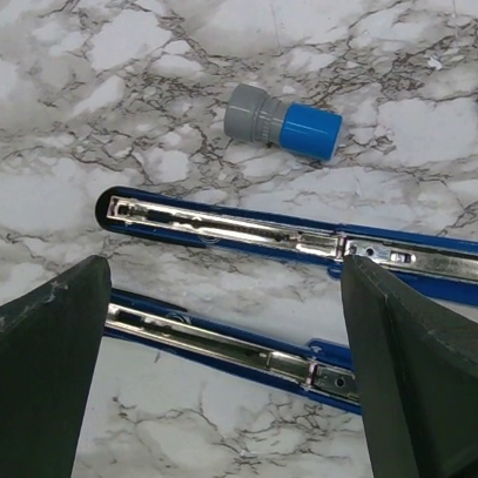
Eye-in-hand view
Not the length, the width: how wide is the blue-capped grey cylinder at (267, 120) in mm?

That'd be about 25 mm.

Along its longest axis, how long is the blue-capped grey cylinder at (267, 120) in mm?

I'd guess 65 mm.

